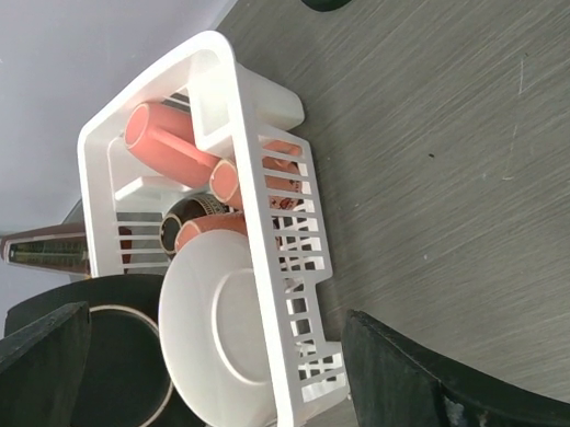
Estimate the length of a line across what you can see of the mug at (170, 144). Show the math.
Physical size ≈ 7.7 cm
Edges: (156, 171), (188, 114)
Size in pixels = sqrt((188 - 156)^2 + (171 - 114)^2) = 65 px
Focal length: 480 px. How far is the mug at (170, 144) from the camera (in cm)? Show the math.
Distance from the camera = focal length * physical size / size in pixels = 480 * 7.7 / 65 = 56.9 cm
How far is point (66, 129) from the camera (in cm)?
79.3
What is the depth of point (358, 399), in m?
0.131
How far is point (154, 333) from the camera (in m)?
0.447
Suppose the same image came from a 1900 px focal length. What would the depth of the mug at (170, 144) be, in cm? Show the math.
Distance from the camera = focal length * physical size / size in pixels = 1900 * 7.7 / 65 = 225.1 cm
